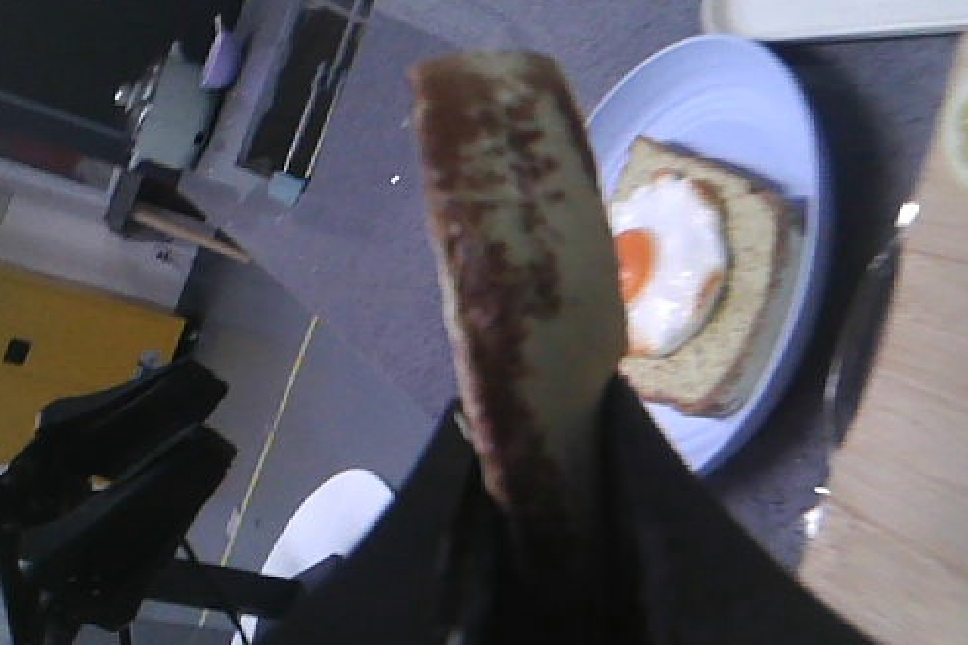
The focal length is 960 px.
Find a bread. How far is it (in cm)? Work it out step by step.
Position in the image: (519, 219)
Endpoints: (493, 54), (572, 558)
Size in the image = sqrt((572 - 493)^2 + (558 - 54)^2) = 510 px
Real size ≈ 5.2 cm
Distance = focal length * real size / size in the image = 960 * 5.2 / 510 = 9.8 cm
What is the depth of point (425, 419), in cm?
65.6
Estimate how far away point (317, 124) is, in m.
1.23
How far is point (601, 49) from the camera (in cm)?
61.5
